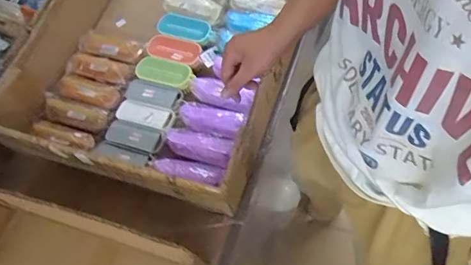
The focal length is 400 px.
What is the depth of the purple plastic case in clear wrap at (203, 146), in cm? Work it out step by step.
Endpoints: (164, 139), (231, 154)
Real size ≈ 13.1 cm
Size in pixels = √((231 − 164)² + (154 − 139)²) = 69 px
Depth = focal length × real size / size in pixels = 400 × 13.1 / 69 = 75.9 cm
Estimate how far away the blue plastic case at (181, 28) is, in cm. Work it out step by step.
Endpoints: (158, 20), (214, 35)
Real size ≈ 12.6 cm
Size in pixels = √((214 − 158)² + (35 − 20)²) = 58 px
Depth = focal length × real size / size in pixels = 400 × 12.6 / 58 = 86.9 cm
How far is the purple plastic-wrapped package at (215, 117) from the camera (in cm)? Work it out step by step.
Endpoints: (178, 110), (242, 126)
Real size ≈ 12.9 cm
Size in pixels = √((242 − 178)² + (126 − 110)²) = 66 px
Depth = focal length × real size / size in pixels = 400 × 12.9 / 66 = 78.2 cm
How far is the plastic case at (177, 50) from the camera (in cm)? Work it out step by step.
Endpoints: (146, 43), (199, 57)
Real size ≈ 11.9 cm
Size in pixels = √((199 − 146)² + (57 − 43)²) = 55 px
Depth = focal length × real size / size in pixels = 400 × 11.9 / 55 = 86.5 cm
